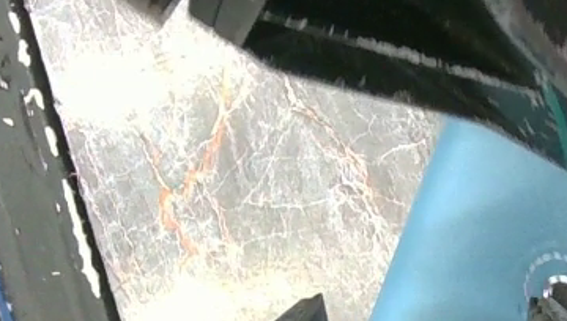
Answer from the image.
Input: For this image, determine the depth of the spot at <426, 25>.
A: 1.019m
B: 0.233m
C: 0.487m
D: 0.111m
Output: D
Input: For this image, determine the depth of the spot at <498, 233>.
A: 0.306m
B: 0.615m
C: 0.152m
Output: C
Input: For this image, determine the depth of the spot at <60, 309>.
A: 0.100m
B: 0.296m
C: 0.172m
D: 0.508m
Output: B
